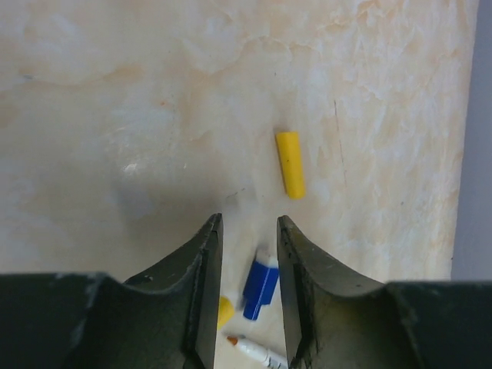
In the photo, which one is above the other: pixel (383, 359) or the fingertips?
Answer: In the photo, the fingertips are above pixel (383, 359).
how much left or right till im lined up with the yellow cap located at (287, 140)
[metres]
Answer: Best guess: 0.020 metres right.
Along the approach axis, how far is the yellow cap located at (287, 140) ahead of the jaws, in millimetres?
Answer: About 47 millimetres.
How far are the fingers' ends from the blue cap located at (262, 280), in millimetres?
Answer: About 42 millimetres straight-line.
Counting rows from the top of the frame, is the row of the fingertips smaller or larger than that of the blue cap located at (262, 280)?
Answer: The row number is smaller for the fingertips.
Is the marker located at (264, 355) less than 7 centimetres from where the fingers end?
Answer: No.
